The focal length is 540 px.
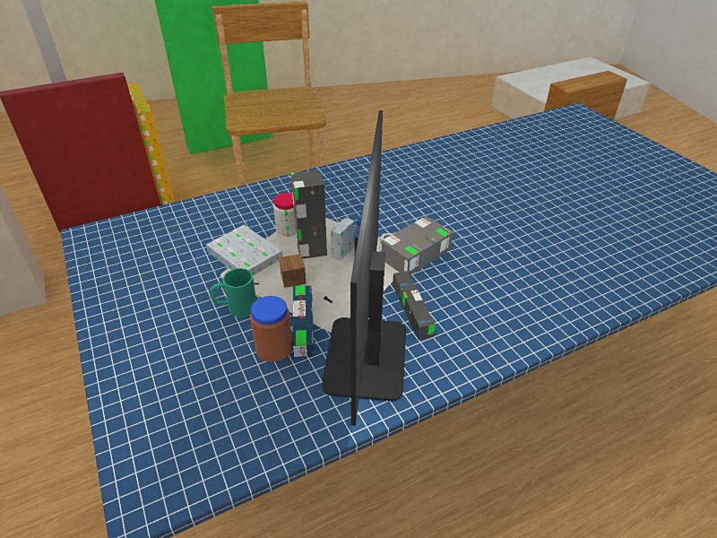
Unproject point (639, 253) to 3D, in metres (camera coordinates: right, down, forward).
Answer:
(0.768, -0.043, 1.477)

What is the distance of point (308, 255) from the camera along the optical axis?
1.445 metres

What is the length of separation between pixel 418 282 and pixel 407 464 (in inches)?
24.47

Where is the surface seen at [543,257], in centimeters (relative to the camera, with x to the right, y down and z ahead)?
(50.0, -3.0, 145.9)

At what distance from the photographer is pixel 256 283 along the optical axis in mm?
1364

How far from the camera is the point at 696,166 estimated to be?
1838 millimetres

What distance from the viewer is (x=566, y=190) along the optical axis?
171.6 centimetres

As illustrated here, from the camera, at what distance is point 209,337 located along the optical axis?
123.3cm

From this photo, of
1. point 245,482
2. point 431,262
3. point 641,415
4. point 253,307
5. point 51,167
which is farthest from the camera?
point 51,167

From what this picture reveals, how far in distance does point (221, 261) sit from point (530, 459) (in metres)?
1.102

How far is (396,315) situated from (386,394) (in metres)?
0.238

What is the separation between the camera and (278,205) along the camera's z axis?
4.786 feet

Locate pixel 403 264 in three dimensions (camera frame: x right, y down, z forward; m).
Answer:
(0.115, -0.013, 1.377)

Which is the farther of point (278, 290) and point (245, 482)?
point (278, 290)

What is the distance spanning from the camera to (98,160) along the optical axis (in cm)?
240.7

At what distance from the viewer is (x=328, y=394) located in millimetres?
1112

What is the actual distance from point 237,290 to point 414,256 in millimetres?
446

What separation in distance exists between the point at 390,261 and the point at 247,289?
1.273 feet

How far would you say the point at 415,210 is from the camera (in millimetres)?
1627

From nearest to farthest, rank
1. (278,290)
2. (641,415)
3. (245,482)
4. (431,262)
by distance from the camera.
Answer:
(245,482), (278,290), (431,262), (641,415)

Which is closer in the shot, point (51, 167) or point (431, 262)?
point (431, 262)

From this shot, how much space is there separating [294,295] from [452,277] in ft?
1.350

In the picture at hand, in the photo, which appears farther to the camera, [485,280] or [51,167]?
[51,167]
